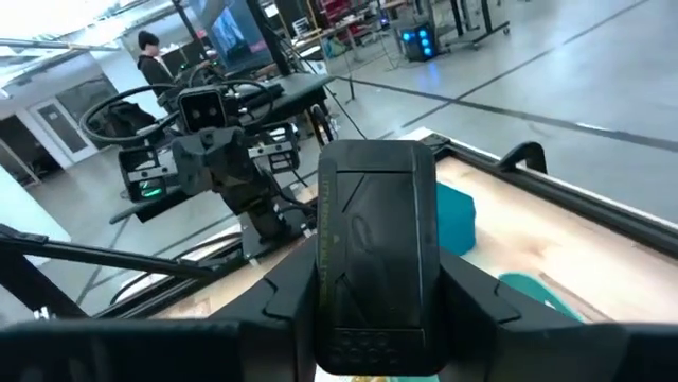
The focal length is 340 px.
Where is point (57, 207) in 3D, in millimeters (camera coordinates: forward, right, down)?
(4424, -3663, 186)

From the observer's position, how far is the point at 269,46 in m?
0.867

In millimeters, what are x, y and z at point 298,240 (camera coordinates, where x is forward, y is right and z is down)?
(613, -74, 84)

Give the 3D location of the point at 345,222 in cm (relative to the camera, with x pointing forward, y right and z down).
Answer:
(8.4, 0.1, 0.7)

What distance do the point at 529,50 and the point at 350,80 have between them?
232.3 cm

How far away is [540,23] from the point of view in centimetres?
430.4

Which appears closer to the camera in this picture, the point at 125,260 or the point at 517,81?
the point at 125,260

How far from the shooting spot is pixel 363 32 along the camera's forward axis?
17.470ft

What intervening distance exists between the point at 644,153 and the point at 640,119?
0.385m

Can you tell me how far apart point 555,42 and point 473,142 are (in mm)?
2026

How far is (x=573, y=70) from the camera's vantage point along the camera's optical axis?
286.0 centimetres

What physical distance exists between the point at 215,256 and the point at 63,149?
536.9 centimetres

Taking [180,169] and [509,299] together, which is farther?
[180,169]

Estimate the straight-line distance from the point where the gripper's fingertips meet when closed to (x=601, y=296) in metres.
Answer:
0.336

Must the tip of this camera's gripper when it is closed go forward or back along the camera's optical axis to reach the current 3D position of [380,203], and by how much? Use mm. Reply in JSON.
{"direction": "back", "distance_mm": 25}

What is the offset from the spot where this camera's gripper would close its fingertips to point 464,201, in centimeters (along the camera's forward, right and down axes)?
(32.6, 14.7, -0.8)

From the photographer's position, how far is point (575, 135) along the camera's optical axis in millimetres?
2107

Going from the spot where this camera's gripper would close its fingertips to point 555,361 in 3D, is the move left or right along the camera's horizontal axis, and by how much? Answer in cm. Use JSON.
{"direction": "right", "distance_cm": 1.9}

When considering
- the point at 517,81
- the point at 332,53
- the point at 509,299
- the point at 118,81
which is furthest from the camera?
the point at 332,53

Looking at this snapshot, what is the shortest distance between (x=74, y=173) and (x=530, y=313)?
6.583m

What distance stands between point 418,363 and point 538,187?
47.7cm

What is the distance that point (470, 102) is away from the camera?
3.142 meters

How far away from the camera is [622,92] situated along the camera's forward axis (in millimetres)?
2305

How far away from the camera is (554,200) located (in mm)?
452

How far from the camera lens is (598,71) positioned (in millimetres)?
2679

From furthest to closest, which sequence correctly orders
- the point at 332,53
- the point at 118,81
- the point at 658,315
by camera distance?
the point at 332,53 → the point at 118,81 → the point at 658,315

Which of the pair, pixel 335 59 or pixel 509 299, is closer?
pixel 509 299
